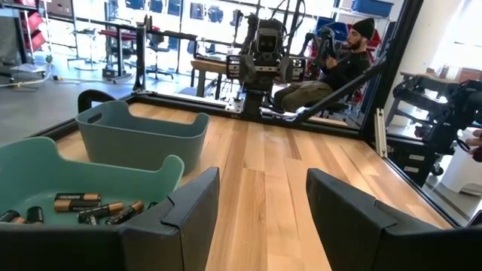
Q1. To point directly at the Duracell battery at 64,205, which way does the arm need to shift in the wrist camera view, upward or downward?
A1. down

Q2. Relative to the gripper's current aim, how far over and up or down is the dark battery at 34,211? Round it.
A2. left by 0.25 m / down by 0.12 m

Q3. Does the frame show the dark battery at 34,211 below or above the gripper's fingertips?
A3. below

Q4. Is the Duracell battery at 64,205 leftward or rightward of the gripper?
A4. left

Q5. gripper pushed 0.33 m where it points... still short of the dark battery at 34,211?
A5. no

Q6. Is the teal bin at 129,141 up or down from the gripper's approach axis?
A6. down

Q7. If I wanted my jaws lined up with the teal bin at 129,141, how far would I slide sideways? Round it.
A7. left by 0.18 m

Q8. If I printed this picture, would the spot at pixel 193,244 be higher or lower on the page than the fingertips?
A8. lower

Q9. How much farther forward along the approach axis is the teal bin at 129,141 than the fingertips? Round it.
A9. around 0.25 m

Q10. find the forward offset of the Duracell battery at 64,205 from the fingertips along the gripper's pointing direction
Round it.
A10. around 0.15 m

